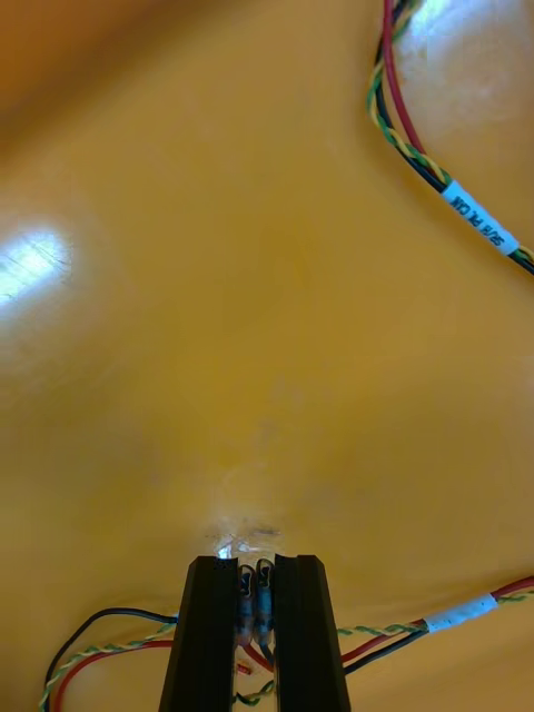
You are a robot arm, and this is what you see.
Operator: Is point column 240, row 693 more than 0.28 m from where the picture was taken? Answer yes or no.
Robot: No.
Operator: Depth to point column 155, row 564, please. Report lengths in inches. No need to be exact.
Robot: 6
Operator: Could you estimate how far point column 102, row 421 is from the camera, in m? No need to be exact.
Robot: 0.13
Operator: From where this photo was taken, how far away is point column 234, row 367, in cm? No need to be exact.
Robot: 13
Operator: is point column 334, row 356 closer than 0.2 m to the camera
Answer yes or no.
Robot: Yes.
